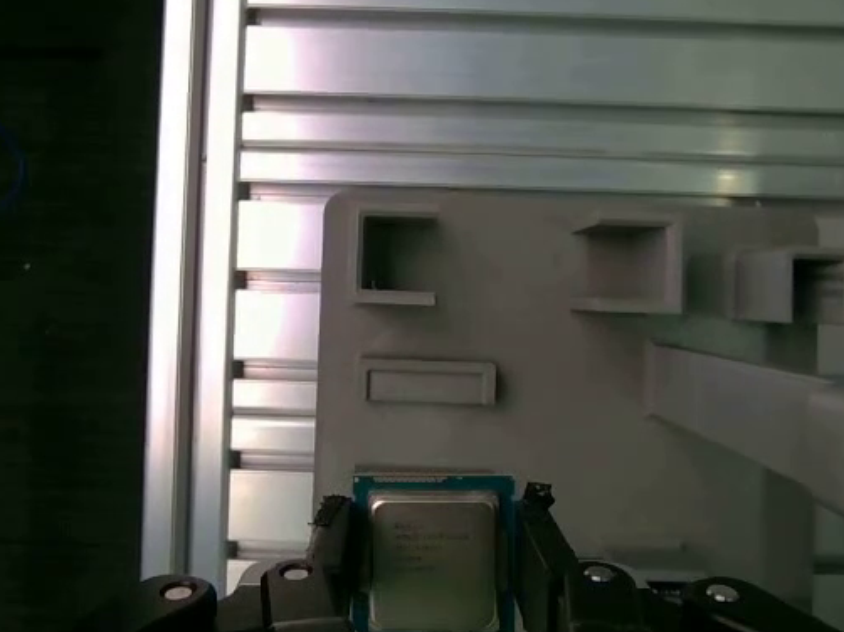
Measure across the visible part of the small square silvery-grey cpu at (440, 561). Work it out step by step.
Actual size ≈ 2.7 cm
Opposite edges: (372, 561), (496, 561)
Apparent size = 496 - 372 = 124 px
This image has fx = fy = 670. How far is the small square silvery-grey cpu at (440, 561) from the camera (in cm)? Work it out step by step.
Depth = focal length × actual size / apparent size = 670 × 2.7 / 124 = 14.6 cm
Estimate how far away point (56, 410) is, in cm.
114.4
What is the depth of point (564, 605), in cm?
9.8
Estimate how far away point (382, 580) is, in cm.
14.2
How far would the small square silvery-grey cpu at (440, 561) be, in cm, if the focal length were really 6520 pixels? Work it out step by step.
Depth = focal length × actual size / apparent size = 6520 × 2.7 / 124 = 142.0 cm
